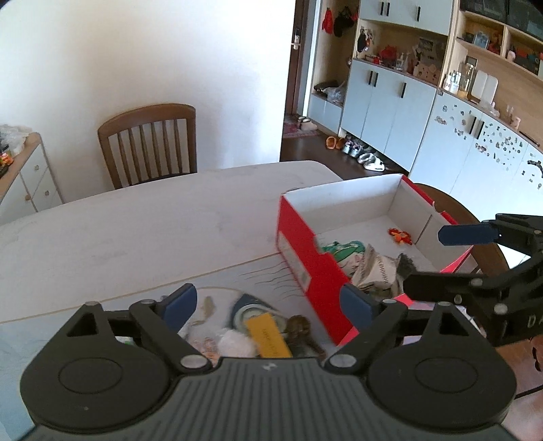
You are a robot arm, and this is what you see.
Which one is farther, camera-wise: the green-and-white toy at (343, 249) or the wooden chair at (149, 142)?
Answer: The wooden chair.
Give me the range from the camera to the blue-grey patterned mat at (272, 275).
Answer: Around 39.5 cm.
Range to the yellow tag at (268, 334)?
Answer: Around 27.4 cm.
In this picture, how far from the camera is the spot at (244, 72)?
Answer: Around 106.9 cm.
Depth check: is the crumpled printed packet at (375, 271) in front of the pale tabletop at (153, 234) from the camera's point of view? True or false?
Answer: True.
